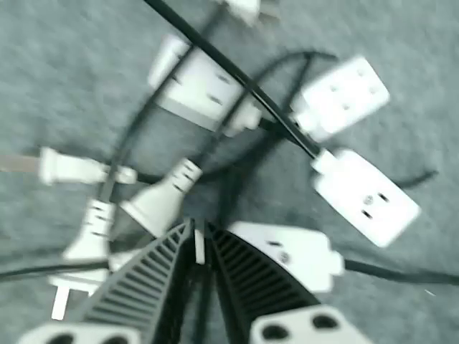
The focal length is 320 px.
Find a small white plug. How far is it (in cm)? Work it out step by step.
Pixel: (155, 207)
Opposite edges: (139, 222), (191, 161)
Span in the image = √((191 - 139)² + (222 - 161)²) = 80 px
True span ≈ 3.8 cm
Distance = focal length × true span / span in the image = 320 × 3.8 / 80 = 15.2 cm
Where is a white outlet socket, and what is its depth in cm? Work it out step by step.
Pixel: (332, 103)
Opposite edges: (298, 123), (377, 76)
Span in the image = √((377 - 298)² + (123 - 76)²) = 92 px
True span ≈ 5.3 cm
Distance = focal length × true span / span in the image = 320 × 5.3 / 92 = 18.4 cm
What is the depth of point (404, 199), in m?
0.172
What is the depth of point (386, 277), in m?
0.186
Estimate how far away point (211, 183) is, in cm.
17.1
